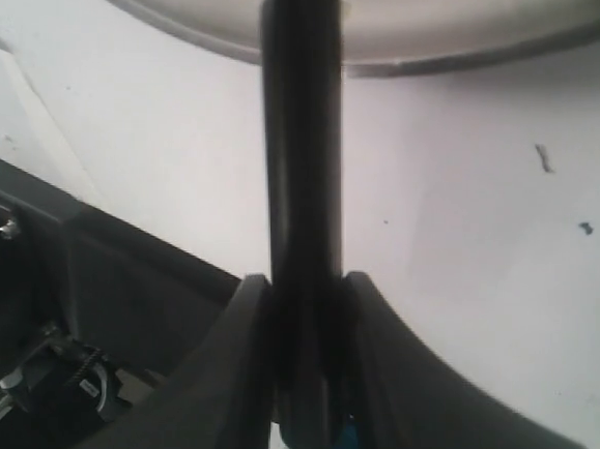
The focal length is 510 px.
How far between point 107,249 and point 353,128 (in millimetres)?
146

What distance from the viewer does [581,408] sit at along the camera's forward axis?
14.6 cm

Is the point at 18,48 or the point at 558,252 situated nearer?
the point at 558,252

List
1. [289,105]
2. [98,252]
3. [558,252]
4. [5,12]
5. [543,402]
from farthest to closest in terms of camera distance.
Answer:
1. [98,252]
2. [5,12]
3. [543,402]
4. [558,252]
5. [289,105]

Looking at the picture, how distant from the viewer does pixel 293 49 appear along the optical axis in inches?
3.53

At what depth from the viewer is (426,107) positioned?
0.12 meters

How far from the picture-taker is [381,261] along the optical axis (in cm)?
15.6

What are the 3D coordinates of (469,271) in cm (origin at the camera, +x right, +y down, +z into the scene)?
(4.6, 1.3, 14.0)

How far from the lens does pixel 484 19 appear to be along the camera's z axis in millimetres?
102

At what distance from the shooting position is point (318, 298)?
0.10m

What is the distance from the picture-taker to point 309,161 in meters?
0.10

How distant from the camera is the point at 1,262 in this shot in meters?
0.26

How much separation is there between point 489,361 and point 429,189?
0.193ft

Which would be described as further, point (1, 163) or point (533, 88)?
point (1, 163)

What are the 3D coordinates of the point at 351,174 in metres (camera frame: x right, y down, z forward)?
(0.015, -0.014, 0.143)

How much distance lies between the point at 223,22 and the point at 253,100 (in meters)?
0.02

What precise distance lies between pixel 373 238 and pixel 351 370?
7.6 centimetres

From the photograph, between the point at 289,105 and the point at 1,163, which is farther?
the point at 1,163

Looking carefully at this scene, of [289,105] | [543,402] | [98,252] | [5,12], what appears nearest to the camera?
[289,105]

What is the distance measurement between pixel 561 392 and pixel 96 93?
179 mm

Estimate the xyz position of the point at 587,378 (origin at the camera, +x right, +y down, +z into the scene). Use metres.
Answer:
(0.076, 0.040, 0.140)

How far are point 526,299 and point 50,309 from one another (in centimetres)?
25.4

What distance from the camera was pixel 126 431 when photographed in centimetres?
6.6
